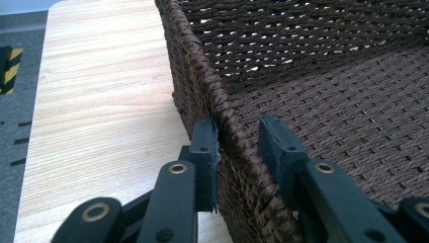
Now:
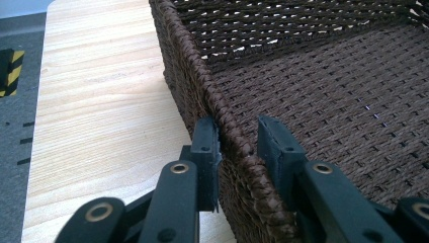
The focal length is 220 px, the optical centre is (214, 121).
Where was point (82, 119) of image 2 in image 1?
[81, 132]
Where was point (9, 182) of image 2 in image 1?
[1, 184]
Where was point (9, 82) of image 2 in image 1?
[6, 80]
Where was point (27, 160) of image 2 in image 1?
[22, 161]
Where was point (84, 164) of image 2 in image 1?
[81, 181]
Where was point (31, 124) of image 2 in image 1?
[27, 124]
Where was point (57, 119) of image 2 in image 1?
[54, 131]
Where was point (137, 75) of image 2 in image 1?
[140, 85]
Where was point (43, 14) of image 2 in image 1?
[43, 12]
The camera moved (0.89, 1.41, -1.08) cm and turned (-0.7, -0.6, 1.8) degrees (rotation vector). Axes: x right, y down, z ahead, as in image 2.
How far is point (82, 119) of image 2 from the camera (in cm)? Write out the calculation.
Match in image 1: (81, 132)
Lens distortion: small
Corrected for the turn = (81, 132) rotated by (0.7, 0.6, -1.8) degrees = (85, 133)
Disparity in y = 133 - 119 = 14 px
Pixels from centre = 133 - 121 = 12 px
Depth = (focal length * move down - pixels from centre * move ahead) / disparity = (220 * 1.41 - 12 * (-1.08)) / 14 = (310.2 - (-12.96)) / 14 = 323.16 / 14 = 23.1 cm
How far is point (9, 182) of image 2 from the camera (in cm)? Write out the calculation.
Match in image 1: (1, 184)
Lens distortion: small
Corrected for the turn = (1, 184) rotated by (0.7, 0.6, -1.8) degrees = (8, 187)
Disparity in y = 187 - 182 = 5 px, too small to triangulate
Depth ~ 80.3 cm
